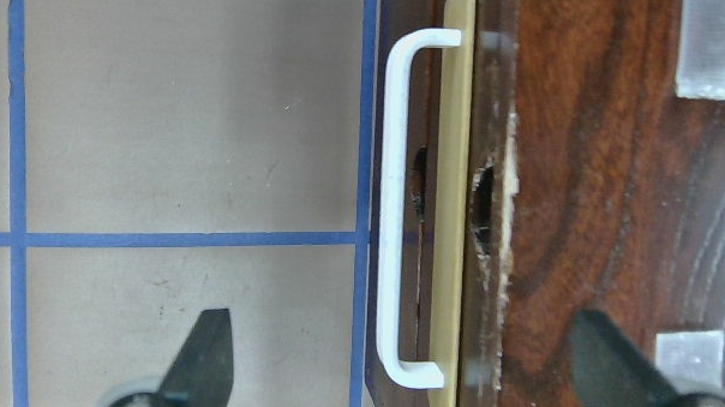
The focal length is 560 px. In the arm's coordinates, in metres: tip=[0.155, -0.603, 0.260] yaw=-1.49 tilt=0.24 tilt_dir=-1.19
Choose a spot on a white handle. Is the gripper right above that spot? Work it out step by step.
White handle: pixel (408, 373)
Spot straight below the gripper: (294, 148)
Offset right in the image ≈ 0.032 m
Offset up in the image ≈ -0.081 m
Image right, in the arm's axes = (cos(yaw), sin(yaw)) = (cos(-1.49), sin(-1.49)) = (0.081, -0.997)
Image up, in the arm's axes = (-sin(yaw), cos(yaw)) = (0.997, 0.081)
Move = offset right · image right + offset up · image up = 0.032 · (0.081, -0.997) + (-0.081) · (0.997, 0.081) = (-0.078, -0.038) m
Goal = tip + move = (0.155, -0.603) + (-0.078, -0.038) = (0.077, -0.641) m
Distance to move = √((-0.078)² + (-0.038)²) = 0.087 m
Lined up (within 0.02 m)? 0.087 ≥ 0.02, so no
